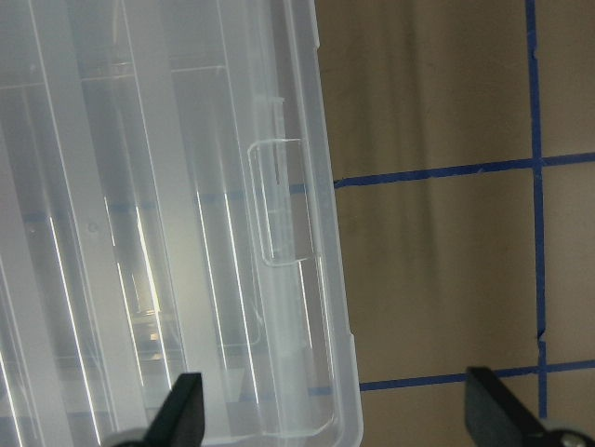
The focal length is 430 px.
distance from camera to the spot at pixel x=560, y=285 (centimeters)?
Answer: 48.4
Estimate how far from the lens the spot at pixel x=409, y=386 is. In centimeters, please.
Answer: 50.3
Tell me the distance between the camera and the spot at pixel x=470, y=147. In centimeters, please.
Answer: 46.3
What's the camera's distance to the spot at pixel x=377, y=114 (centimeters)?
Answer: 45.9
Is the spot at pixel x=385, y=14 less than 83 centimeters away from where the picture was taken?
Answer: yes
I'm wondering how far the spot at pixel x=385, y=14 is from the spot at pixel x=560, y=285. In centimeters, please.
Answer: 35.2
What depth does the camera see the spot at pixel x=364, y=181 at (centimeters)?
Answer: 47.0
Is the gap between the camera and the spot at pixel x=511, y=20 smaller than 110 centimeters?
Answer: yes
